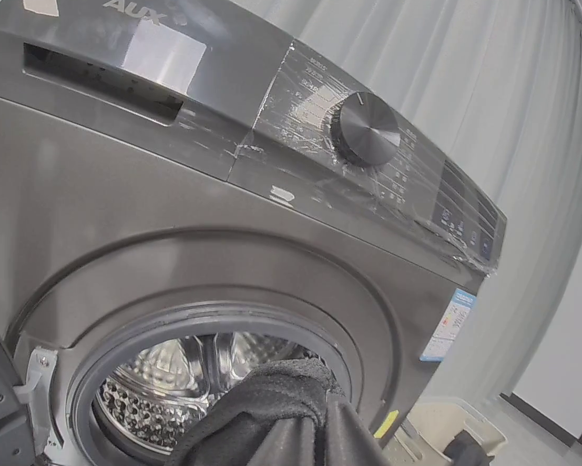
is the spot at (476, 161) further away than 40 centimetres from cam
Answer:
yep
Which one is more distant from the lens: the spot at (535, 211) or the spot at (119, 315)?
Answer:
spot at (535, 211)
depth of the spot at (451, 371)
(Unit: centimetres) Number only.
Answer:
115.9
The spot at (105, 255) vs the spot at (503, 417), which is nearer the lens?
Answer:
spot at (105, 255)
